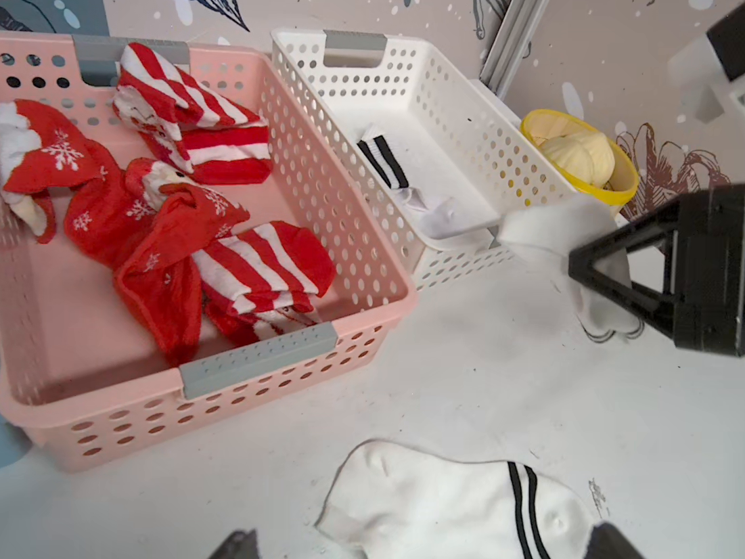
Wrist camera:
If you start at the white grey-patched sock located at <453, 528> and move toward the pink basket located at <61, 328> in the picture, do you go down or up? up
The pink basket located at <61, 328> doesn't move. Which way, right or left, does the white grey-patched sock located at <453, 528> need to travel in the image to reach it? left
